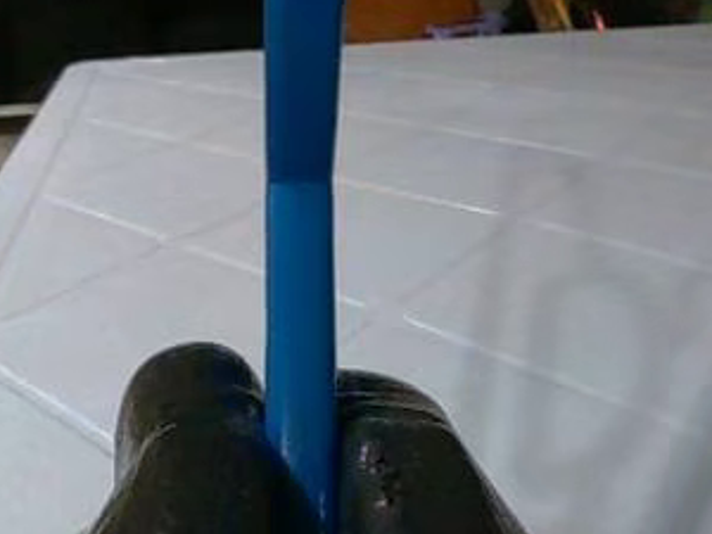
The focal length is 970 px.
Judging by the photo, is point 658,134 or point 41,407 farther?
point 658,134

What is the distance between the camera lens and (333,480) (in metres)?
0.075

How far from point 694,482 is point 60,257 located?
25.9 cm

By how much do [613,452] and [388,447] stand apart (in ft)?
0.639

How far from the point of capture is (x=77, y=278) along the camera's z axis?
1.204 feet

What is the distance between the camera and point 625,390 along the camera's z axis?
0.284 m

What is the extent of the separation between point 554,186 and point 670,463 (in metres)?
0.236

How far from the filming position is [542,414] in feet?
0.891

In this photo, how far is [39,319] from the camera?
33.1 centimetres

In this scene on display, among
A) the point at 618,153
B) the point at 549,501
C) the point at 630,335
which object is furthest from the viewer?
the point at 618,153

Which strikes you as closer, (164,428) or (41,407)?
(164,428)

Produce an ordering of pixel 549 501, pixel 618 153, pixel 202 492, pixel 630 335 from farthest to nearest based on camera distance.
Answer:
pixel 618 153
pixel 630 335
pixel 549 501
pixel 202 492

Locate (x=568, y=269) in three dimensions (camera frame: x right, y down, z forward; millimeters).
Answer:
(77, 2, 369)

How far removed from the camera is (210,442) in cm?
7.2

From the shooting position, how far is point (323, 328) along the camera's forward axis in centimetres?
7.9

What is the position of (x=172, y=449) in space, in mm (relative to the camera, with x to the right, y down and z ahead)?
(-14, 14, 71)

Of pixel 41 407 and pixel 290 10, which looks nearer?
pixel 290 10

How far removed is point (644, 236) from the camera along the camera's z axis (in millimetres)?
406

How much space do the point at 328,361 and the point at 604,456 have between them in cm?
19.0

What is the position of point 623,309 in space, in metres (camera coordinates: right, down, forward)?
(0.088, 0.015, 0.337)

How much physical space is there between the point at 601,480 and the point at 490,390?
1.91 inches

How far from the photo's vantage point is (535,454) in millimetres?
252

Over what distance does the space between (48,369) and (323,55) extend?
239 mm
